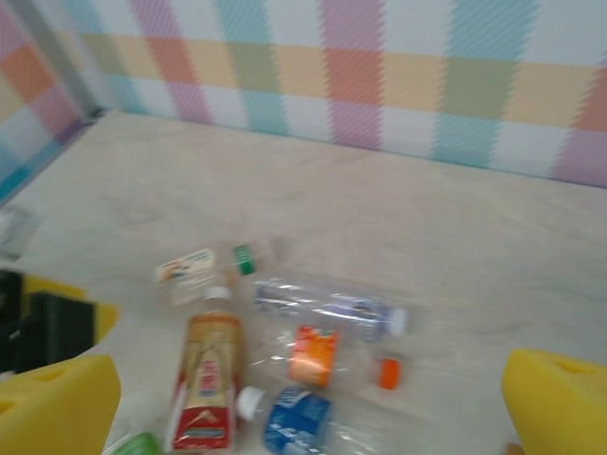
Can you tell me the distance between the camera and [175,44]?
67.3 centimetres

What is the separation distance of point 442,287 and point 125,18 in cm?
69.0

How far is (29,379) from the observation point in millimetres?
77

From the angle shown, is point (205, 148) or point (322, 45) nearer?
point (322, 45)

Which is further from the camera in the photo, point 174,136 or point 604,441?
point 174,136

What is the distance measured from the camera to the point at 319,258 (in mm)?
534

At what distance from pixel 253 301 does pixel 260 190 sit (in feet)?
0.67

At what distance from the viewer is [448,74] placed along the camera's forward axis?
0.52m

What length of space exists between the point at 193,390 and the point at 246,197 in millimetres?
327

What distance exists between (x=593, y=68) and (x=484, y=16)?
14.2 cm

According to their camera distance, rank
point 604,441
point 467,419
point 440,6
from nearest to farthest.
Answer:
1. point 604,441
2. point 467,419
3. point 440,6

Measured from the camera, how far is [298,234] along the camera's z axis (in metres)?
0.57

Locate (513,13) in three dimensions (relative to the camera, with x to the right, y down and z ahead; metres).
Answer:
(0.242, -0.247, 0.441)

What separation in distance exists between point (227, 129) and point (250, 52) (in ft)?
0.56

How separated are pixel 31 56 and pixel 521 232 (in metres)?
0.95

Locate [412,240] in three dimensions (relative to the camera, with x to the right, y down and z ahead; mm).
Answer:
(150, 18, 531)

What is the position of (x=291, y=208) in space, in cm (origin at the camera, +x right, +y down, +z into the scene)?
(-1.8, -3.0, 60.0)

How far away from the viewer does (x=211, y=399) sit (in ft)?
1.22

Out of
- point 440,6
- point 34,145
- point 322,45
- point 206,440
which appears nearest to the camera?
point 206,440

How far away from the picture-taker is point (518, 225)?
52.3 centimetres

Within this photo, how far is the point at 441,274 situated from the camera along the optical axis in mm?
493

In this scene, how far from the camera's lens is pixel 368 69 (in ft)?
1.85

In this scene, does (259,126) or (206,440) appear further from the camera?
(259,126)
